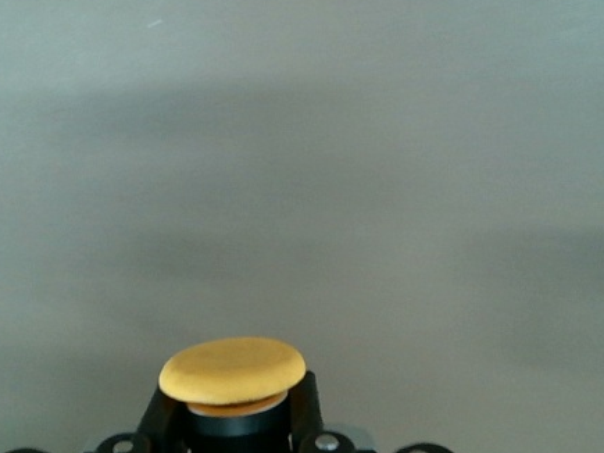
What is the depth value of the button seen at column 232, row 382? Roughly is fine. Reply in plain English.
The button seen at column 232, row 382 is at a depth of 138 millimetres.
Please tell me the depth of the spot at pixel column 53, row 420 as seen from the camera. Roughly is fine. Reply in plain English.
In this image, the depth of the spot at pixel column 53, row 420 is roughly 423 millimetres.
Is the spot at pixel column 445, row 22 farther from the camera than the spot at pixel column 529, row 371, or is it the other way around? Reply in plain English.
Looking at the spot at pixel column 445, row 22 and the spot at pixel column 529, row 371, the one further back is the spot at pixel column 529, row 371.
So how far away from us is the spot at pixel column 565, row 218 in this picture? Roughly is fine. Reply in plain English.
The spot at pixel column 565, row 218 has a depth from the camera of 304 millimetres.
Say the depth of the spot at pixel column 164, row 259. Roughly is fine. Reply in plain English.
The depth of the spot at pixel column 164, row 259 is 358 millimetres.
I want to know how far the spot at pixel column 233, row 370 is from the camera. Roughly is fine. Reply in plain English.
The camera sees the spot at pixel column 233, row 370 at a depth of 143 millimetres.
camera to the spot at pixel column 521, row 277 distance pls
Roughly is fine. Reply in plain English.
From the look of it, the spot at pixel column 521, row 277 is 318 millimetres from the camera.
